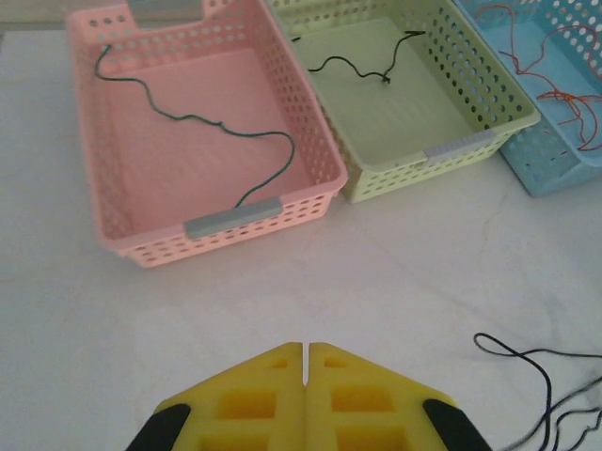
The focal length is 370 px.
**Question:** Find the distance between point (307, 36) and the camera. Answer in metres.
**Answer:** about 0.507 m

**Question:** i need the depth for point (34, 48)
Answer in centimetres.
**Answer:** about 47.1 cm

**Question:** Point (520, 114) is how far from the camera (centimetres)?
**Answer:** about 38.8 cm

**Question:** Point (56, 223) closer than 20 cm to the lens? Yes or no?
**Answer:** no

